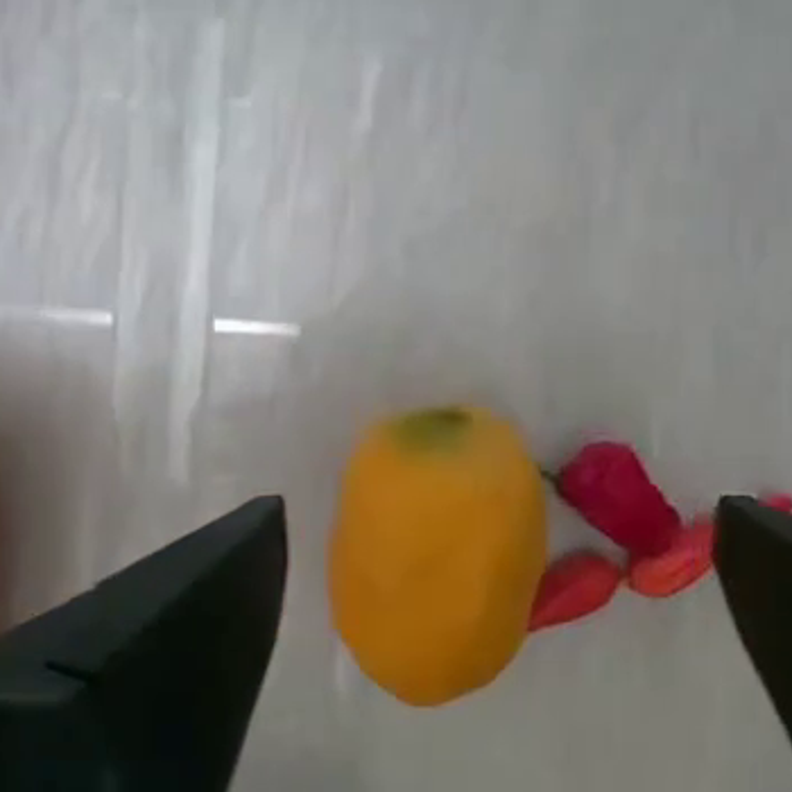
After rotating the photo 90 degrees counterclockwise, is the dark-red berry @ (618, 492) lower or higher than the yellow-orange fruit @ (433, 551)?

Higher

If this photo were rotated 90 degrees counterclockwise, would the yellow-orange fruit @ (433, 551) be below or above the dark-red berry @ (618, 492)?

Below

